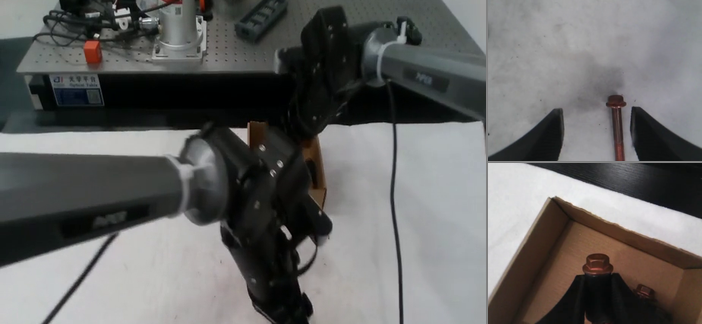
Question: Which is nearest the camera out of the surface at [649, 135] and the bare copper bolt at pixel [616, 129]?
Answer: The surface at [649, 135].

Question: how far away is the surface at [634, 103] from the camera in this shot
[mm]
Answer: About 197 millimetres.

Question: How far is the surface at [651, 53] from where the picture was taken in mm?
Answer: About 206 millimetres.

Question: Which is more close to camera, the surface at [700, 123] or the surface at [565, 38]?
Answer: The surface at [565, 38].

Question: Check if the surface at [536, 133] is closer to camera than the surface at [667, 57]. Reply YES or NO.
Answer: YES.

